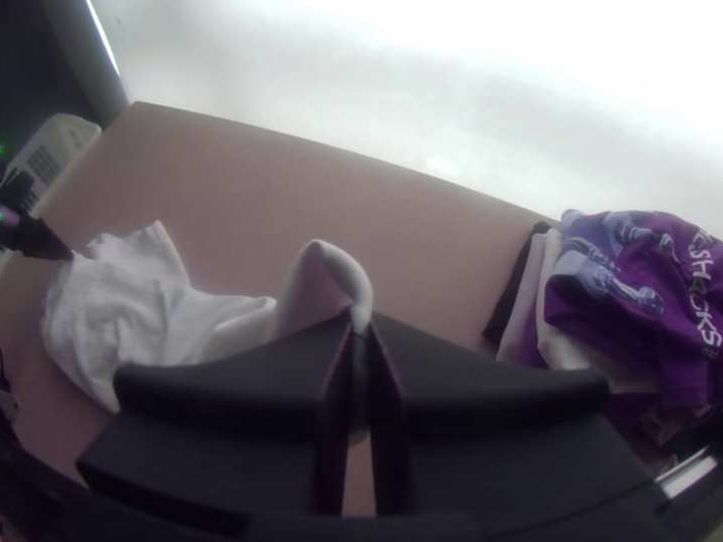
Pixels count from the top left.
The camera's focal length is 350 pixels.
**Along the viewing direction, how far away is pixel <184, 15> in millimeters? Roughly is fine. Digits only.**
512

**Looking at this photo, what's the depth of pixel <379, 207> in millimeters? Roughly is fine. Digits only.**
450

**Say which is nearer to the lens: pixel <439, 315> or pixel <414, 67>.**
pixel <439, 315>

**Taking 20 millimeters as the threshold, is pixel <156, 474> beyond it from the camera? Write 1 for yes and 0 for no.**
1

